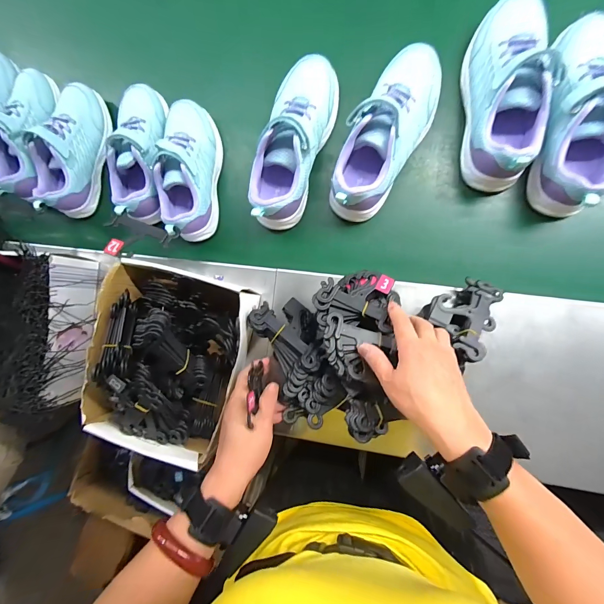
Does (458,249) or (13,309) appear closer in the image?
(13,309)

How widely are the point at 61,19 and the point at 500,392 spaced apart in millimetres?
1295

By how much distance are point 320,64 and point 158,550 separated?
1.980ft

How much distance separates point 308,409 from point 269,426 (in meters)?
0.064

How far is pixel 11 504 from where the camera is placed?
840 millimetres

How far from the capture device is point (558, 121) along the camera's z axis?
0.389m

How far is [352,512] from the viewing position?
42.3 centimetres

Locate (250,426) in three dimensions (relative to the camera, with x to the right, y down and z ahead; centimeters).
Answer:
(-5.4, 13.3, 34.3)

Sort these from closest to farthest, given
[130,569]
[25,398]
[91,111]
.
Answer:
[130,569] < [25,398] < [91,111]

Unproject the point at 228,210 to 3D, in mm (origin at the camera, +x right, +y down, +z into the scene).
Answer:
(-117, -146, 512)

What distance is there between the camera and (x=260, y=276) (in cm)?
47.8

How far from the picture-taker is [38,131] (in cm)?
46.3

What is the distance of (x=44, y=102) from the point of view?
509 millimetres

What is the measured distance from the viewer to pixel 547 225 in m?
0.470

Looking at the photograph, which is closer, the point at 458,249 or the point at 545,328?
the point at 545,328

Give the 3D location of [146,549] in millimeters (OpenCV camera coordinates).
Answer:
(-148, 236, 306)

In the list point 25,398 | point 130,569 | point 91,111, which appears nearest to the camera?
point 130,569

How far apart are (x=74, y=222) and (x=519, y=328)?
2.308 feet

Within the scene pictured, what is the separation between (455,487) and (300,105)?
474 millimetres

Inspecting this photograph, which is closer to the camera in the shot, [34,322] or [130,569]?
[130,569]

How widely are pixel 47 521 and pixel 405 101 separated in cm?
205.4

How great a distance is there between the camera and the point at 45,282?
1.370 feet

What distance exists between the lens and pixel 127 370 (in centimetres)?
37.9
